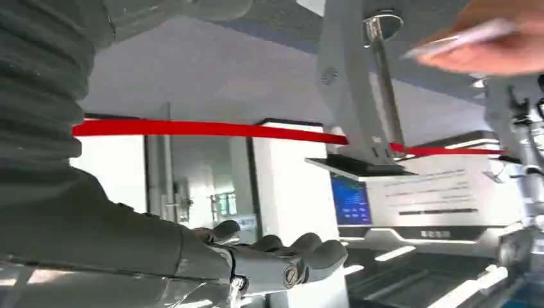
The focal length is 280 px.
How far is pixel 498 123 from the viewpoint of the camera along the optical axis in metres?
2.347

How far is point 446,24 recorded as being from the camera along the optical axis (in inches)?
81.84
